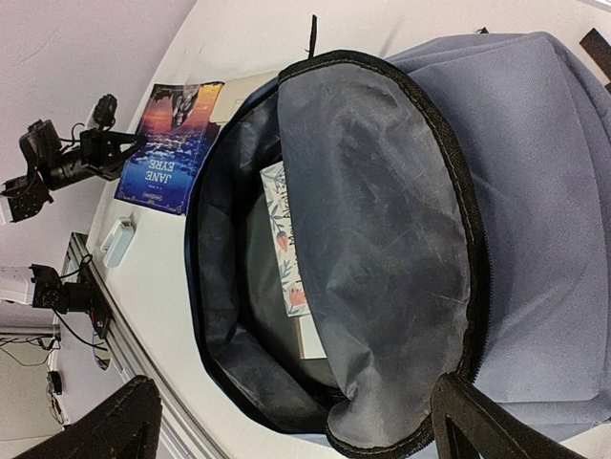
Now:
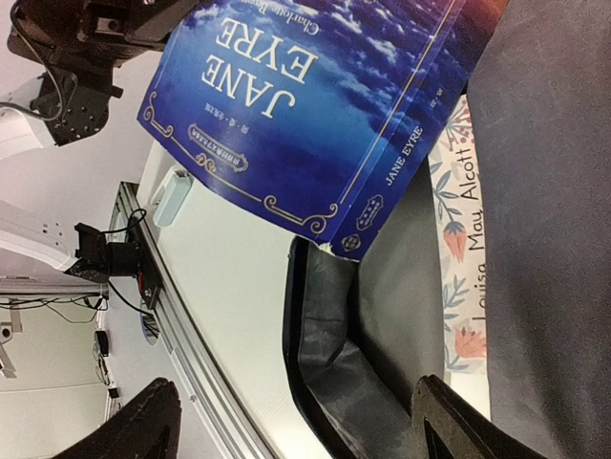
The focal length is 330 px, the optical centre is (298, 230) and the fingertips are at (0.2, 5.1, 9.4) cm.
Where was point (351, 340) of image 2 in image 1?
[241, 324]
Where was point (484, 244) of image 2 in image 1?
[295, 240]
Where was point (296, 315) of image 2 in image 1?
[199, 308]
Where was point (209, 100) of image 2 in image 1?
[149, 184]
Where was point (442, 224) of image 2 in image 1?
[275, 233]
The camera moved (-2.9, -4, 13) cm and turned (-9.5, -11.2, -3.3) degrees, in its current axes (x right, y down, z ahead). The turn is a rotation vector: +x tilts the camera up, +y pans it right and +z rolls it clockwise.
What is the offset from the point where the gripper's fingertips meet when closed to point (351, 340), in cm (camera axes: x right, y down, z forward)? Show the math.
Same point in image 1: (241, 324)
Lens distortion: small
Corrected for the turn = (241, 324) rotated by (9.5, 11.2, 3.3) degrees = (303, 264)
Parallax in y = 264 - 340 = -76 px
Pixels from centre = 264 - 230 = 34 px
Depth = (focal length * move down - pixels from centre * move ahead) / parallax = (330 * (-4) - 34 * 13) / (-76) = (-1320 - 442) / (-76) = -1762 / (-76) = 23.2 cm
Right of the camera ≈ 3.9 cm
Down from the camera ≈ 8.1 cm
From the fingertips = (right, down, depth) - fingertips = (3.9, 8.1, 23.2) - (0.2, 5.1, 9.4) = (3.7, 3.0, 13.8) cm
Between the fingers? no
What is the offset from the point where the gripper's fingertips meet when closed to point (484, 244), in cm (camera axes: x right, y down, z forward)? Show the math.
Same point in image 1: (295, 240)
Lens distortion: too large to triangulate
Depth by eye ≈ 12.2 cm
Right of the camera ≈ 7.7 cm
Down from the camera ≈ 0.6 cm
From the fingertips = (right, down, depth) - fingertips = (7.7, 0.6, 12.2) - (0.2, 5.1, 9.4) = (7.5, -4.5, 2.8) cm
Between the fingers? no
